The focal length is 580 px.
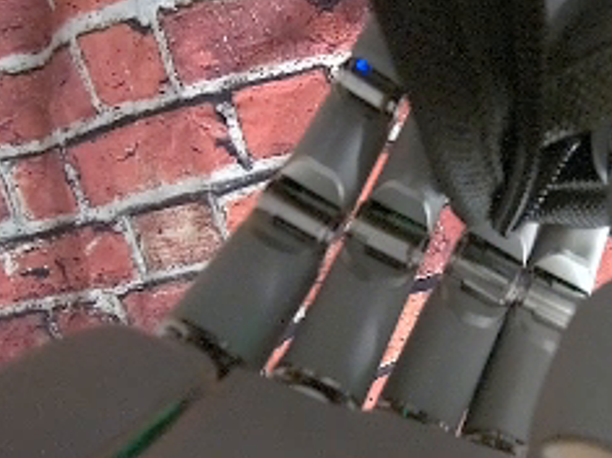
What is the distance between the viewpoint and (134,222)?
24.01 inches

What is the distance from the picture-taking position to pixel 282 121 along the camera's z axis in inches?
21.20

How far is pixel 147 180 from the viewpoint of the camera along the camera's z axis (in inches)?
23.08

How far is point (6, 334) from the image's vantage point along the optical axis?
70.6cm

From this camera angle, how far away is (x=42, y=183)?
67.2cm

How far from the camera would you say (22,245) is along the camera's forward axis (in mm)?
688

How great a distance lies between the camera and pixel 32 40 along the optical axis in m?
0.649

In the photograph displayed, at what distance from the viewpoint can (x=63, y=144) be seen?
62.8 centimetres
